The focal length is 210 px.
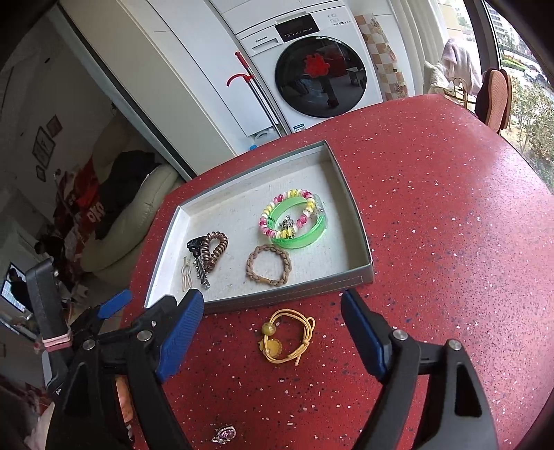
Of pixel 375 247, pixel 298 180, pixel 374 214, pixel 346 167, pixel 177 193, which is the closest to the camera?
pixel 375 247

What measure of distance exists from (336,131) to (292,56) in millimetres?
832

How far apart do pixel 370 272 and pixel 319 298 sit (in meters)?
0.057

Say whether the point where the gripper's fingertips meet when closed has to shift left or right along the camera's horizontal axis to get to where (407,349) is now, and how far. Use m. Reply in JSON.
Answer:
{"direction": "right", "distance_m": 0.047}

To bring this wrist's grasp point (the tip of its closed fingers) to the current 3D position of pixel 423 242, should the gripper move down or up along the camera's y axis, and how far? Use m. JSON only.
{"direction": "up", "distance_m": 0.031}

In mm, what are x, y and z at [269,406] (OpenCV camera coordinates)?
(-2, 154, 149)

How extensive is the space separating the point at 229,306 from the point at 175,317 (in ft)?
0.449

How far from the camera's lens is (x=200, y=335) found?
0.753 feet

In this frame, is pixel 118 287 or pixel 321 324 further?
pixel 118 287

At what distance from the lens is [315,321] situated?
0.183 m

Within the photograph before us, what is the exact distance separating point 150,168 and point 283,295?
130.3 cm

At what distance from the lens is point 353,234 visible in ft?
0.691

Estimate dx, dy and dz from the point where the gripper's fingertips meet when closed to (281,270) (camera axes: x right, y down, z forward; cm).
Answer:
(1.0, 0.1, 10.0)

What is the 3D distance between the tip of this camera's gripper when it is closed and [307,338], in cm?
7.3

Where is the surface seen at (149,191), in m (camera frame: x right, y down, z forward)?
(-0.592, -0.220, 0.902)

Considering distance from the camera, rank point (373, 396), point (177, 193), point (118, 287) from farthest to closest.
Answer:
point (118, 287), point (177, 193), point (373, 396)

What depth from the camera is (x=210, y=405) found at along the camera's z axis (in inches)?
6.62

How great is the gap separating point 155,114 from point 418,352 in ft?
3.737

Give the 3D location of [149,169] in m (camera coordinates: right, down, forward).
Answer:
(-0.757, -0.416, 1.119)

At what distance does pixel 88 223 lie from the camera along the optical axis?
136.8 centimetres

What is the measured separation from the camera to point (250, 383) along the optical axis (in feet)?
0.559

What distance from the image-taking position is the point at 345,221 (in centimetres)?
22.5

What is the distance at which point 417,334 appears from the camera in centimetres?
13.1

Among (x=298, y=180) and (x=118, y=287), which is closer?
(x=298, y=180)

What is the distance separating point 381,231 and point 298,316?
121 mm

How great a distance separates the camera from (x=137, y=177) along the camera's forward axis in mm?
1052

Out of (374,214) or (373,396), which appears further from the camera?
(374,214)
